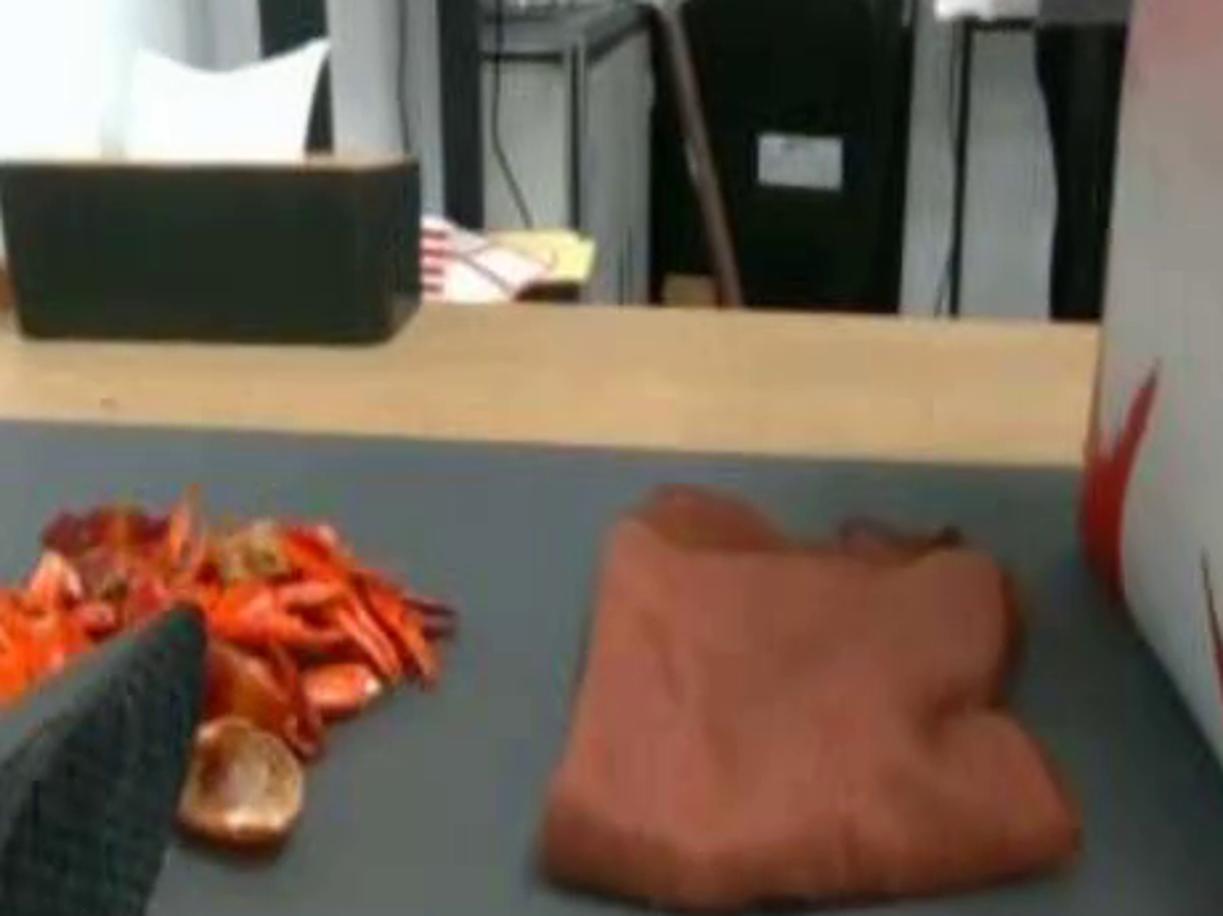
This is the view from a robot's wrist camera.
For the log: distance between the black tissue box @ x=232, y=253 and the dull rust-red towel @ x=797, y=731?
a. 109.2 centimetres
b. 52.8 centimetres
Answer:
b
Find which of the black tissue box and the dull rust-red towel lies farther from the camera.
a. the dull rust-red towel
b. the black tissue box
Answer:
b
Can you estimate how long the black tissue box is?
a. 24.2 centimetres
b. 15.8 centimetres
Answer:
a
